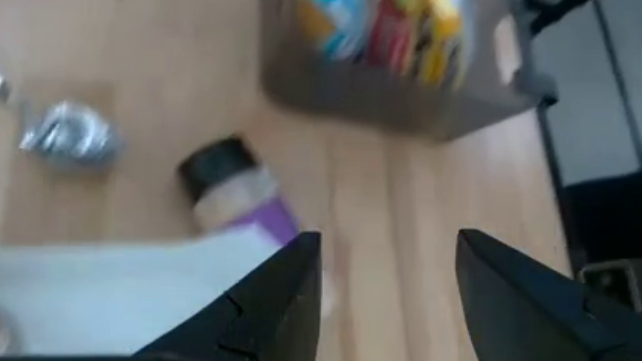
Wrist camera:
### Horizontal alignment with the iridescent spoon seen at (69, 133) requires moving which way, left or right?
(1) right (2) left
2

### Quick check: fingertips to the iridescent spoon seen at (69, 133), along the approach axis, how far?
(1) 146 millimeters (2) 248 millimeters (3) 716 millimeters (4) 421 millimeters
1

